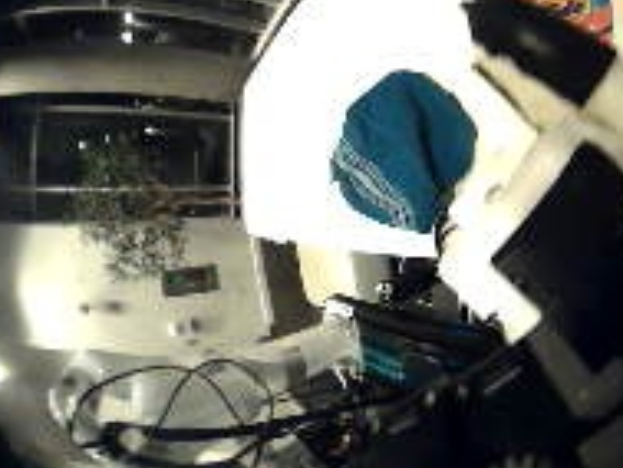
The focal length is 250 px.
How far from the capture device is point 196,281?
3.264m

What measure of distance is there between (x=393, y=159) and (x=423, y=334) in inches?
11.77

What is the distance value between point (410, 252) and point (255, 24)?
2.909m

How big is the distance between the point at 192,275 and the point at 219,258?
0.402m

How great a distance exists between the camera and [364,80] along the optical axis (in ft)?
1.610

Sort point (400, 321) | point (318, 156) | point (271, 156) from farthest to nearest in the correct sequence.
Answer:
point (271, 156) > point (318, 156) > point (400, 321)

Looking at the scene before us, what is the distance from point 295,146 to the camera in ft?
2.773

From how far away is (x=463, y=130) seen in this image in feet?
1.009

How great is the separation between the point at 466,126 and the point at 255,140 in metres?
1.144

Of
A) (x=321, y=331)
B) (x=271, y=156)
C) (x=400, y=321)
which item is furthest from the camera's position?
(x=271, y=156)

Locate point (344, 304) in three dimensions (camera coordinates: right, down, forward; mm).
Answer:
(70, 165, 589)

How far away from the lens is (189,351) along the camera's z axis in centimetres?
324.0

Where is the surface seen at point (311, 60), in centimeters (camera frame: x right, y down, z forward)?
(-2.6, -54.3, 69.5)

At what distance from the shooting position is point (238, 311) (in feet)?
11.593

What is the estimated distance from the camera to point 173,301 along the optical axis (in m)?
3.134

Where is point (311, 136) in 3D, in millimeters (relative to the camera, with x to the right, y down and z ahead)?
(-8, -288, 731)

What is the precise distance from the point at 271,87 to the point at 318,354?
1037 mm

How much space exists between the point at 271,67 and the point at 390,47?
0.806 meters

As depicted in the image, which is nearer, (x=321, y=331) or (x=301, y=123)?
(x=321, y=331)

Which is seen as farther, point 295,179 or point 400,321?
point 295,179

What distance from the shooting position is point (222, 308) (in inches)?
135.05

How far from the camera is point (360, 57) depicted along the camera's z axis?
1.607 feet
